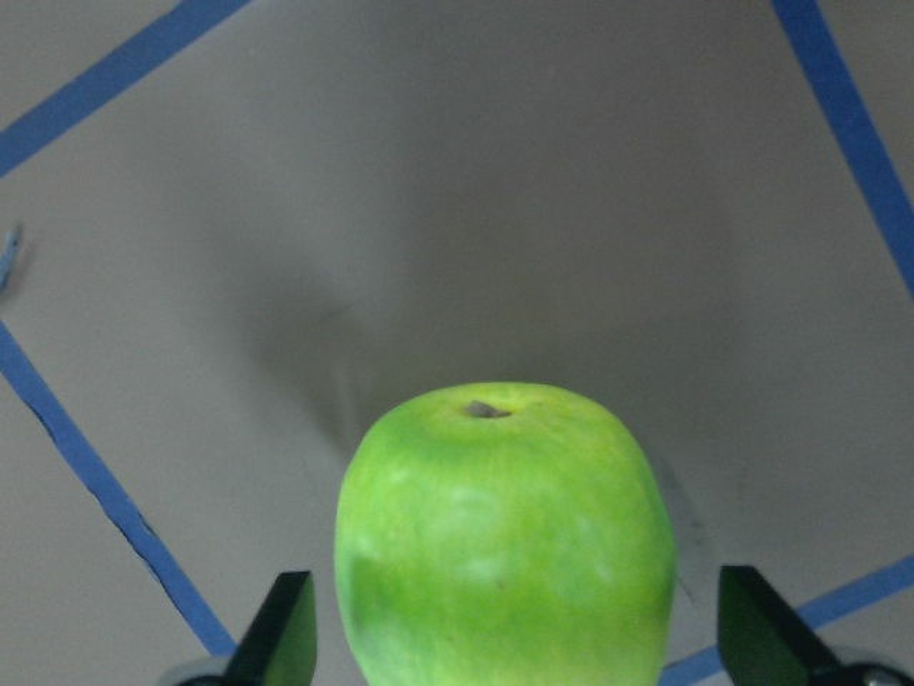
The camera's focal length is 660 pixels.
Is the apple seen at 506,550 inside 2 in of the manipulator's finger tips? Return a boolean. True
